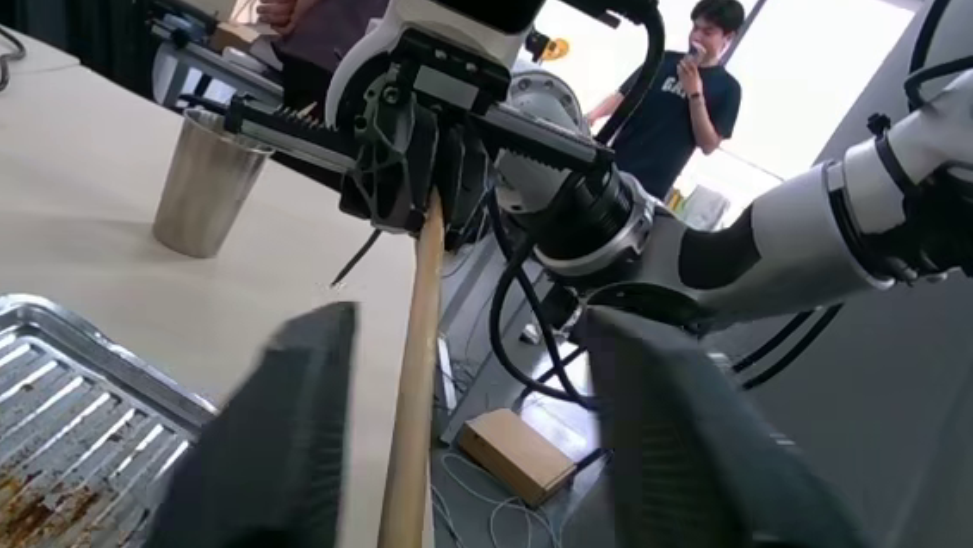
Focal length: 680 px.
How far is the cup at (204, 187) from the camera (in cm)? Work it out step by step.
Actual size ≈ 5.5 cm
Edges: (169, 167), (241, 208)
Apparent size = √((241 − 169)² + (208 − 167)²) = 83 px
Depth = focal length × actual size / apparent size = 680 × 5.5 / 83 = 45.1 cm
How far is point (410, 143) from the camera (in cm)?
18.3
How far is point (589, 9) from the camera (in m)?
0.221
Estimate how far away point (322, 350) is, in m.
0.083
